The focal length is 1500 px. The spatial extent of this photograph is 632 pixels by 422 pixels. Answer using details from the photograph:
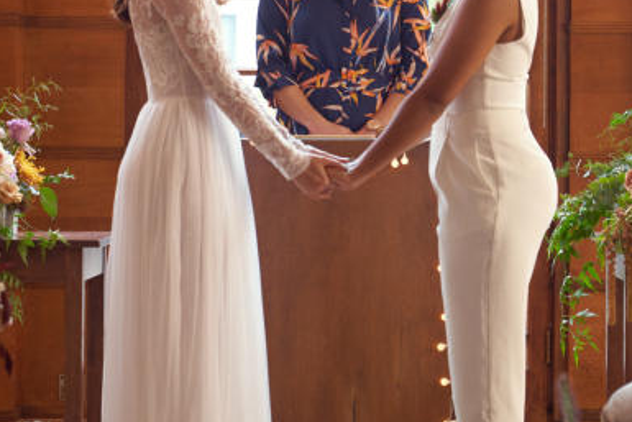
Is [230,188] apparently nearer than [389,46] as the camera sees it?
Yes

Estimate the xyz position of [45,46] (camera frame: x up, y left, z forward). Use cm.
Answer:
(64, 106, 586)

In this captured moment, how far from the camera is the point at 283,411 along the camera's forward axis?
4.19 meters

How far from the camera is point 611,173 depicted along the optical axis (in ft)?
13.4

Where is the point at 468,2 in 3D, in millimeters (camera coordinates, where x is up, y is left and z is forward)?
(502, -368, 3584)

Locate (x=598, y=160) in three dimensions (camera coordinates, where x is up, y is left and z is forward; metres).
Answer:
(0.20, -1.10, 5.79)

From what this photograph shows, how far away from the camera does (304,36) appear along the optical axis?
468 cm

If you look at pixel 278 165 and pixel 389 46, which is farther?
pixel 389 46

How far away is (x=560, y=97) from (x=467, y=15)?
231cm

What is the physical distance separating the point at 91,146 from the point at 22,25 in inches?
21.2

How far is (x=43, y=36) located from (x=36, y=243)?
1.93m

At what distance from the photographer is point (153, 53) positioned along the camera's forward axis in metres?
3.72

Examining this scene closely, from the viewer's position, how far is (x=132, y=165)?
12.1 ft

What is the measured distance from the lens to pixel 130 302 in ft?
12.0

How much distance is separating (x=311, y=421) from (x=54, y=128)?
2.15 m

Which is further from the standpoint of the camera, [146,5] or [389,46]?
[389,46]

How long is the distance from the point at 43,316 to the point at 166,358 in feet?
7.77

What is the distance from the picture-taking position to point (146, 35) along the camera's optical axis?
12.2ft

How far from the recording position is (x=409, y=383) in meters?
4.17

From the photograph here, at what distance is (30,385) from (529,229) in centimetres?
283

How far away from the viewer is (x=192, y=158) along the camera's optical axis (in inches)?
144
